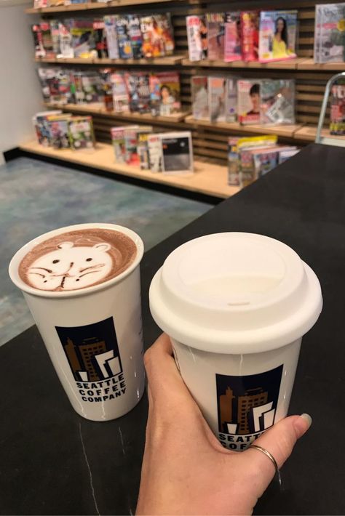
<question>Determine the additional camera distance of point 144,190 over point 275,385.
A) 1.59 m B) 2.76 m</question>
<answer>B</answer>
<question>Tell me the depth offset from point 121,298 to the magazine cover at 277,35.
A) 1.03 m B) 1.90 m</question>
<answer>B</answer>
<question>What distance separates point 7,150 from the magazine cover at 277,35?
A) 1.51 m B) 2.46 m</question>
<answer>B</answer>
